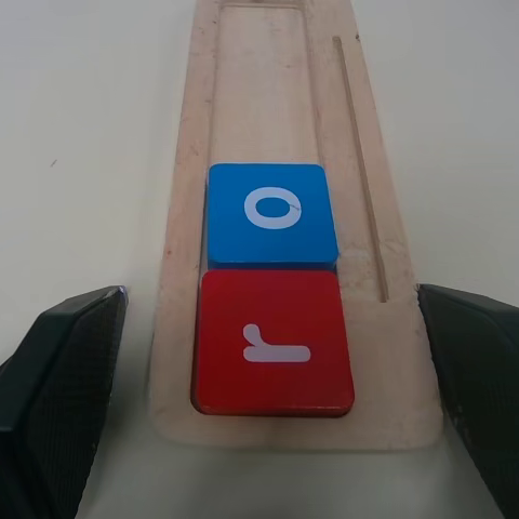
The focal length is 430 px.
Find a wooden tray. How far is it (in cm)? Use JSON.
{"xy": [277, 85], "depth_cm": 14.4}
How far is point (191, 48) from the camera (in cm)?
15.0
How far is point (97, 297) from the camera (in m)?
0.09
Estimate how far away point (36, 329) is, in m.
0.07
